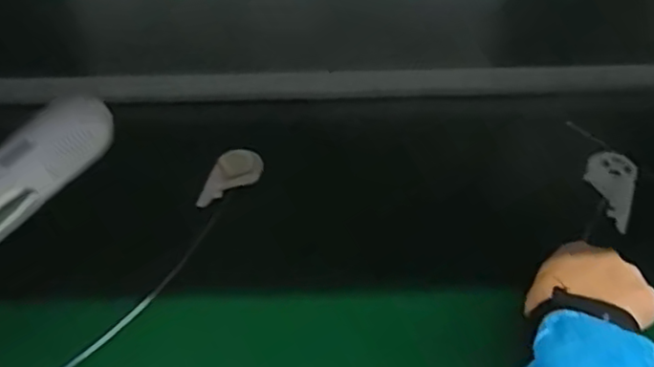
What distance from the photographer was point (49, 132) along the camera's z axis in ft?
1.286

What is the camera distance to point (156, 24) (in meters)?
1.119

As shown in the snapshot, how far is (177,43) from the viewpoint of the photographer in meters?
1.136

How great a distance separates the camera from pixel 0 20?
3.507ft

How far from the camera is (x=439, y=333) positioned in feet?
1.716

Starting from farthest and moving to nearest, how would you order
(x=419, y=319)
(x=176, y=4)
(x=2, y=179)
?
(x=176, y=4)
(x=419, y=319)
(x=2, y=179)

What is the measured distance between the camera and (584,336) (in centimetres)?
35.0

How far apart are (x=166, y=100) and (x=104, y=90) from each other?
0.077 m

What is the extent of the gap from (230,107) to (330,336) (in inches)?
12.77

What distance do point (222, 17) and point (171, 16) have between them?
0.091 metres

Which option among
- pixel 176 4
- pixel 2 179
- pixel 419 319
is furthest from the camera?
pixel 176 4

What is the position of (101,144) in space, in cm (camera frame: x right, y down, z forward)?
(-15.2, -2.6, 41.9)

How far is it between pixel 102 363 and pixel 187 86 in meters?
0.357

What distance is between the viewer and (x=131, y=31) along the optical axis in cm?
112.8

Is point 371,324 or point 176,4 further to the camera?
point 176,4

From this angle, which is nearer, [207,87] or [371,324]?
[371,324]

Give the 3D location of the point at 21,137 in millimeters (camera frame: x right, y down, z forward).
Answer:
(-191, -29, 387)

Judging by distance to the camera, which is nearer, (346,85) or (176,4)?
(346,85)

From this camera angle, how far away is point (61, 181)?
419 mm

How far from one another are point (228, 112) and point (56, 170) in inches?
13.58

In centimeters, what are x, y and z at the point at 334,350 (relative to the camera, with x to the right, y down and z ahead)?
(0.5, 13.7, 52.6)

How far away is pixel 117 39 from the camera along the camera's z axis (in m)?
1.138

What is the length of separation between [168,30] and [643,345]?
97.2cm
